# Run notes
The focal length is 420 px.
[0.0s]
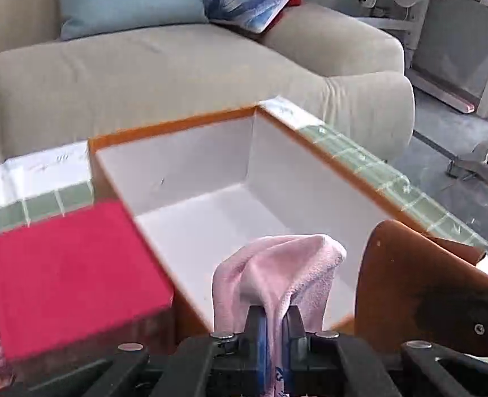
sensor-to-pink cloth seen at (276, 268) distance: 15.3cm
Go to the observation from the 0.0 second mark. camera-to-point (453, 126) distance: 178.8cm
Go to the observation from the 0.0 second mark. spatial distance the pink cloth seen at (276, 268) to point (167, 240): 32.6cm
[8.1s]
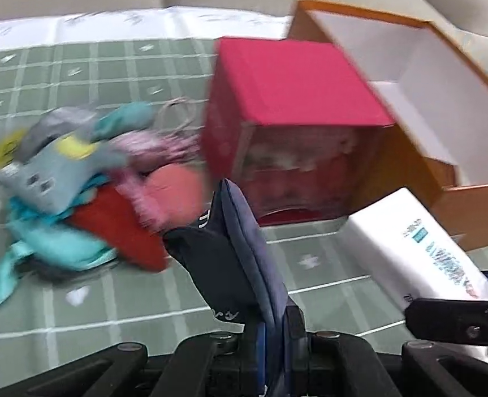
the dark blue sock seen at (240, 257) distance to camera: 13.0cm
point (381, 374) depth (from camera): 7.8cm
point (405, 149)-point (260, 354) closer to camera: Point (260, 354)
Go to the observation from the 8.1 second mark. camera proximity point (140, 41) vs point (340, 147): Point (340, 147)
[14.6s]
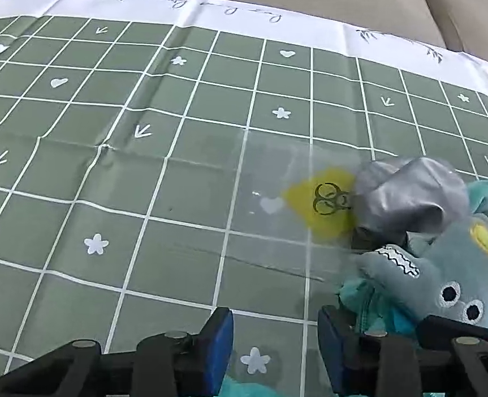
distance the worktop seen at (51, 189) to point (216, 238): 10.8cm
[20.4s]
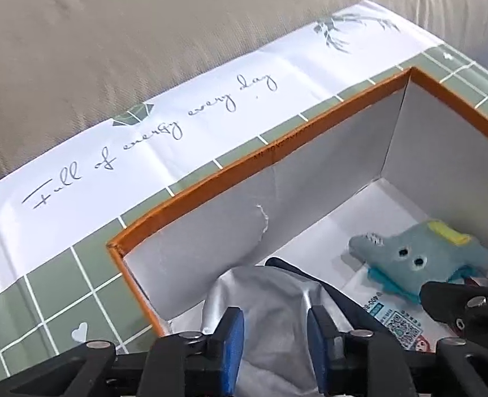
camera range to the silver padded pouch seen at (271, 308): 22.5cm
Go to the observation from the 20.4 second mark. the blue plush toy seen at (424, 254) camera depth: 24.8cm
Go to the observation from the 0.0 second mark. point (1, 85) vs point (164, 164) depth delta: 30.5cm
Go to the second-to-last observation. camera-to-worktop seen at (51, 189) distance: 24.2cm
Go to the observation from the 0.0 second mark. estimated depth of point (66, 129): 66.2cm
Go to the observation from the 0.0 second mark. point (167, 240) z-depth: 46.4cm
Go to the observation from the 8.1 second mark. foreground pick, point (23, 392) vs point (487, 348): Point (23, 392)
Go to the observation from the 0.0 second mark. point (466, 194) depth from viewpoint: 133.5cm
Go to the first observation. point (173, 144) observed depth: 46.3cm
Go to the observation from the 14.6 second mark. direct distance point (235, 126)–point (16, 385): 24.9cm
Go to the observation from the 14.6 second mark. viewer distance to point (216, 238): 23.3cm
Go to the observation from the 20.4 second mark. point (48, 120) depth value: 42.2cm
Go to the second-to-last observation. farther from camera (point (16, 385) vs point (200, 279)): Point (200, 279)
